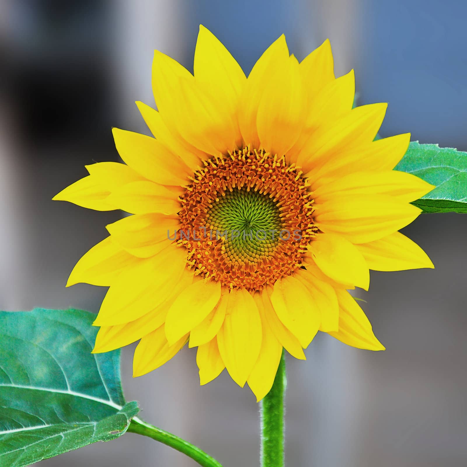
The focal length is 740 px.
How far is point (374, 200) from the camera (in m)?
0.270
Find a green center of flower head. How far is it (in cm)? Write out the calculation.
Location: (246, 224)
Edge pixels: (223, 196), (270, 252)
Size in the image = sqrt((270 - 223)**2 + (252 - 196)**2) = 73 px
Physical size ~ 3.1 cm
Distance = focal length * physical size / size in the image = 740 * 3.1 / 73 = 31.4 cm
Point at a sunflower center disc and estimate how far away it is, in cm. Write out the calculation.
Location: (246, 219)
Edge pixels: (217, 280), (277, 156)
Size in the image = sqrt((277 - 217)**2 + (280 - 156)**2) = 138 px
Physical size ~ 5.7 cm
Distance = focal length * physical size / size in the image = 740 * 5.7 / 138 = 30.6 cm
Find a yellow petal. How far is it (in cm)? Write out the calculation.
Location: (373, 186)
Edge pixels: (312, 188), (433, 185)
Size in the image = sqrt((433 - 312)**2 + (188 - 185)**2) = 121 px
Physical size ~ 4.4 cm
Distance = focal length * physical size / size in the image = 740 * 4.4 / 121 = 26.9 cm
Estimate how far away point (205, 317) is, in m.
0.286
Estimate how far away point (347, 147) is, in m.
0.273
